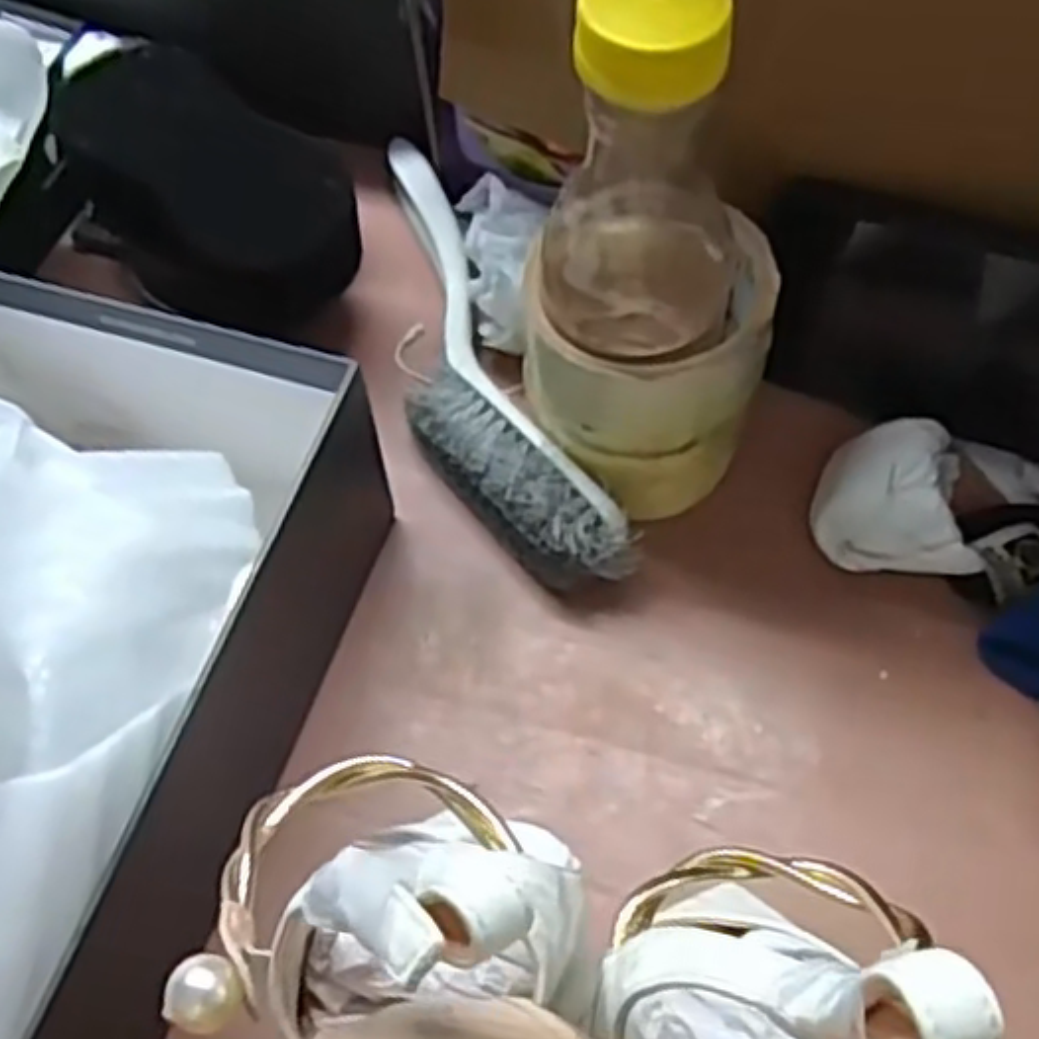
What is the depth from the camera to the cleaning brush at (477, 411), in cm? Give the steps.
Opposite edges: (388, 148), (625, 578)
True size parallel to the image plane: about 19.4 cm
Size in pixels = sqrt((625 - 388)^2 + (578 - 148)^2) = 491 px
Focal length: about 1200 px
Depth = focal length * true size / size in pixels = 1200 * 19.4 / 491 = 47.4 cm
